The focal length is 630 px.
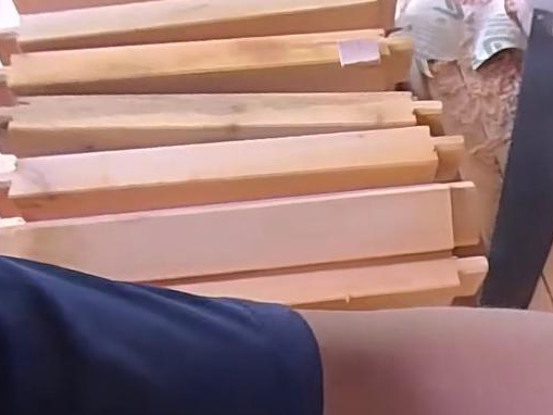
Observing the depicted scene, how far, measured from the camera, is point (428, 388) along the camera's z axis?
274mm

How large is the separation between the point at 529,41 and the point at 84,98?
1.662 feet

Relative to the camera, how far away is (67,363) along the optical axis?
0.232 meters

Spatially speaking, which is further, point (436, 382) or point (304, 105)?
point (304, 105)

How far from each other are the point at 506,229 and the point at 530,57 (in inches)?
8.84

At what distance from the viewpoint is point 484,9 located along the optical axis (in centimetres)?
79.9

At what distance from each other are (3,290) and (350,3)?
1.503 feet

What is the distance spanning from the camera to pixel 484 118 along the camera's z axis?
707 millimetres

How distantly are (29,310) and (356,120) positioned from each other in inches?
13.43

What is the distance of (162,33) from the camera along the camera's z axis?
1.861ft

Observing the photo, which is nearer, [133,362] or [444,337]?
[133,362]

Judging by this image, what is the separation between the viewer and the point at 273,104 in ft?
1.743

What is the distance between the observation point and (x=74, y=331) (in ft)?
0.783

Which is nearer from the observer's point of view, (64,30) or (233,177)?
(233,177)

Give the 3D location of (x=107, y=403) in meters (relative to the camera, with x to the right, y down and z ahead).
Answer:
(-0.063, 0.073, 0.238)

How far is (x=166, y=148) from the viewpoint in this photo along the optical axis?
0.505 m

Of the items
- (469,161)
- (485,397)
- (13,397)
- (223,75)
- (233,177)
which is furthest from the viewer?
(469,161)

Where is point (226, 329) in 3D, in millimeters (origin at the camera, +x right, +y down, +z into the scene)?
(-22, 53, 274)

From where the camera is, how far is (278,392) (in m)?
0.265

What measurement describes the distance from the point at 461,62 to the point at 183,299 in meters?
0.573

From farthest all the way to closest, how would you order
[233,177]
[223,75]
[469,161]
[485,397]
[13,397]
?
[469,161] → [223,75] → [233,177] → [485,397] → [13,397]

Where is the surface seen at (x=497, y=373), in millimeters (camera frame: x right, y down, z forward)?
(95, 71, 265)
